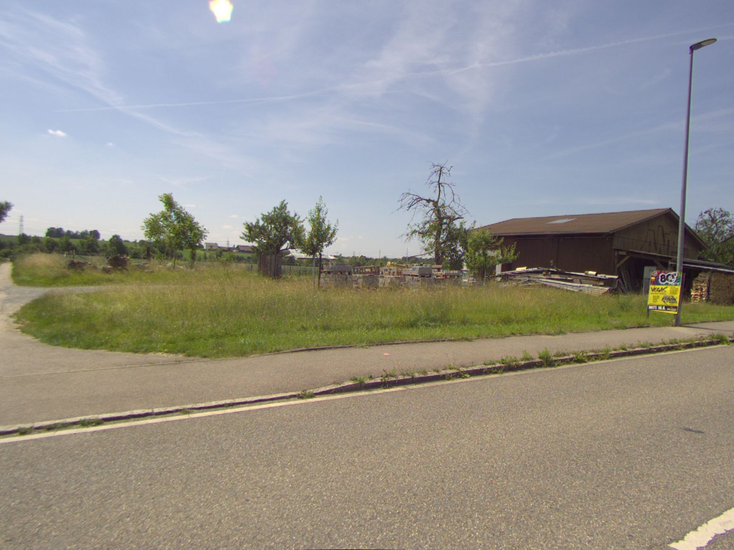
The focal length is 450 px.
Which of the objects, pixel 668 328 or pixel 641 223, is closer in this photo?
pixel 668 328

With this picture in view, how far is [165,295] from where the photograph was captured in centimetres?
1145

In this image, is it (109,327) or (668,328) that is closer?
(109,327)

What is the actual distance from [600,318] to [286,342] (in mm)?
9443

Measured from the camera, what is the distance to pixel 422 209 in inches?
1069

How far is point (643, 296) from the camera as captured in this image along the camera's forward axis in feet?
48.1

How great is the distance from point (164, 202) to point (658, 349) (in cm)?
3035

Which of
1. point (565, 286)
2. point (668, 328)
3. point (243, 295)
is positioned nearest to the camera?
point (243, 295)

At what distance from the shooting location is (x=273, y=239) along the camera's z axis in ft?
92.7

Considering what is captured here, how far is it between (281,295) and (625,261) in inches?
1220

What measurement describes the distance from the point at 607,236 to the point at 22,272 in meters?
36.3

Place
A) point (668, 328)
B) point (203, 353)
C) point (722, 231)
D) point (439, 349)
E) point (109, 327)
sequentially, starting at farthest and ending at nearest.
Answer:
point (722, 231)
point (668, 328)
point (109, 327)
point (439, 349)
point (203, 353)

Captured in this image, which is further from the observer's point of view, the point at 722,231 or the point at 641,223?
the point at 722,231

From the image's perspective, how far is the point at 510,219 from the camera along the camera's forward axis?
44.1 metres

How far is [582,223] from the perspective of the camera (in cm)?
3390

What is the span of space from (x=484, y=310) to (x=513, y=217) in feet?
118

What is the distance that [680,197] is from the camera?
1405cm

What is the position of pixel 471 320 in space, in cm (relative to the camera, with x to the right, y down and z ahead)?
(256, 108, 1115)

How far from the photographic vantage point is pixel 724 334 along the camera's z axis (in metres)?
12.1

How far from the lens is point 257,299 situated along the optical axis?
1193 cm

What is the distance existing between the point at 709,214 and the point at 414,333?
57.6m

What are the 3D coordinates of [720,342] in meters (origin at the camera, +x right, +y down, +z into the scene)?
(8.54, 1.56, 11.16)

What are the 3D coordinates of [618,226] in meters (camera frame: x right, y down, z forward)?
(18.12, -3.39, 33.17)
